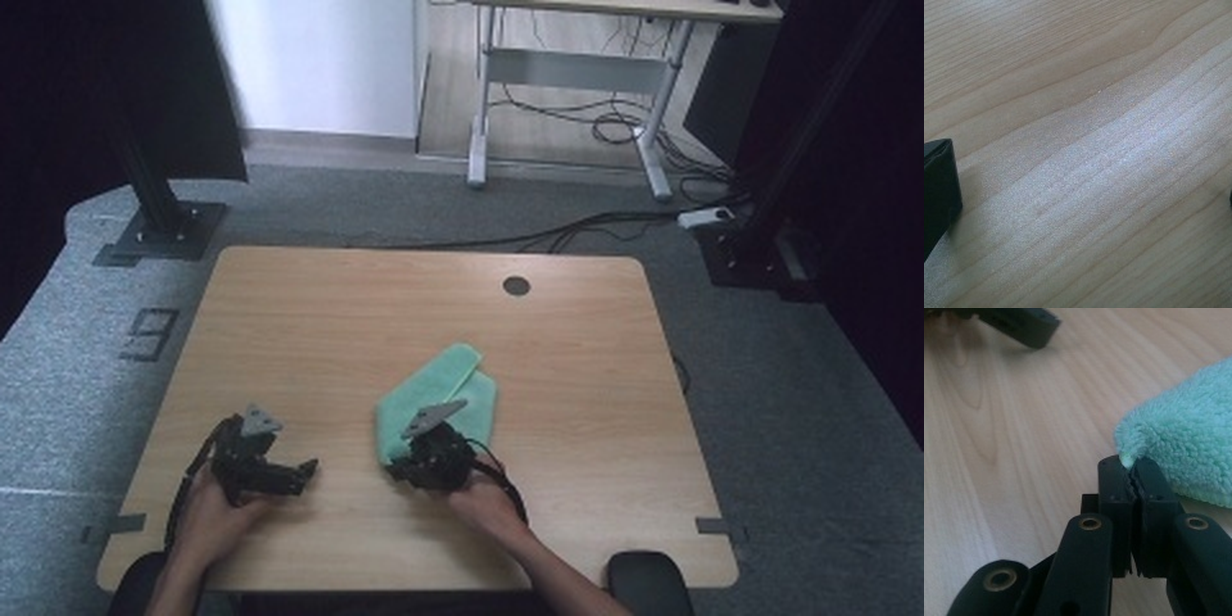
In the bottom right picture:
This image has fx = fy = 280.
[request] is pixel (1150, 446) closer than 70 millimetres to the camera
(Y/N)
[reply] N.
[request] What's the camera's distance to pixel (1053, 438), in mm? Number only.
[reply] 142
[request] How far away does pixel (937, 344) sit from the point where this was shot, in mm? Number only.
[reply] 202
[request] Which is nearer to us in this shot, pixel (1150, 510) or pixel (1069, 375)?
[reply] pixel (1150, 510)
